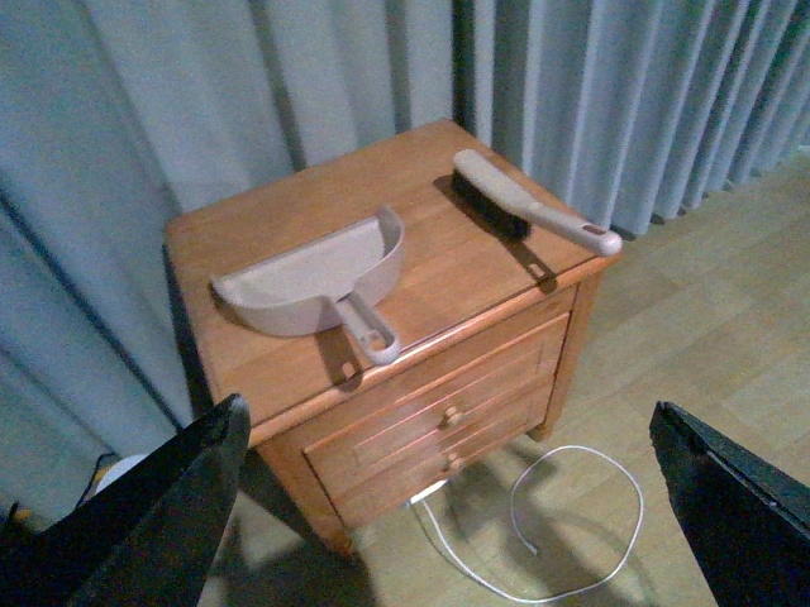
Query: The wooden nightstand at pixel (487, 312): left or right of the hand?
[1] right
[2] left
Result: [1] right
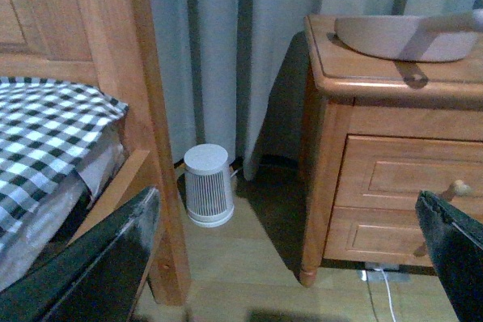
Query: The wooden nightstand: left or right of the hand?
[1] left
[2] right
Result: [2] right
